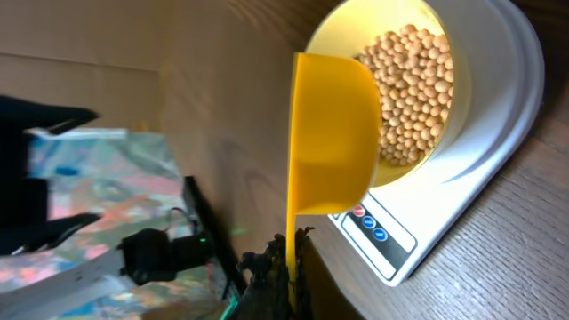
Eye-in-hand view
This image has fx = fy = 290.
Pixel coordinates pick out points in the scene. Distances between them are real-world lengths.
dist the spot at pixel (183, 301) to the spot at pixel (433, 284): 1763 millimeters.
dist the spot at pixel (495, 213) to the spot at pixel (28, 248): 367 millimeters.
dist the spot at pixel (139, 282) to the spot at pixel (206, 82): 395 millimeters.
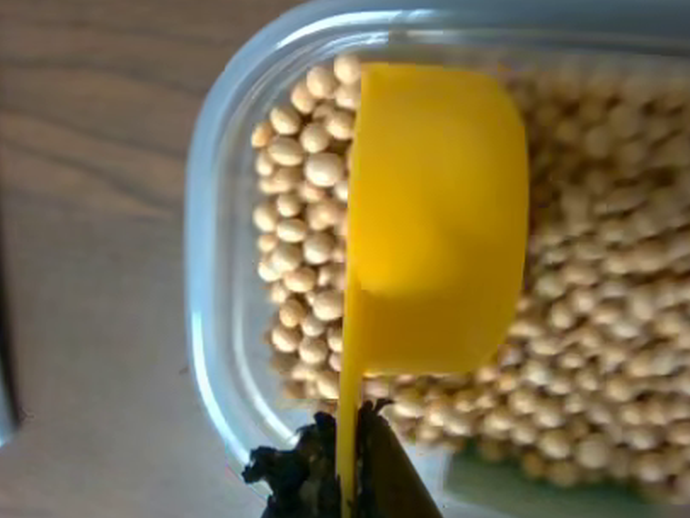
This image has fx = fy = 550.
dist the spot at pixel (302, 137) to the spot at pixel (373, 174): 32 millimeters.
dist the spot at pixel (665, 115) to the spot at pixel (423, 132): 47 millimeters.
dist the spot at pixel (205, 208) to the spot at pixel (527, 355): 80 millimeters.
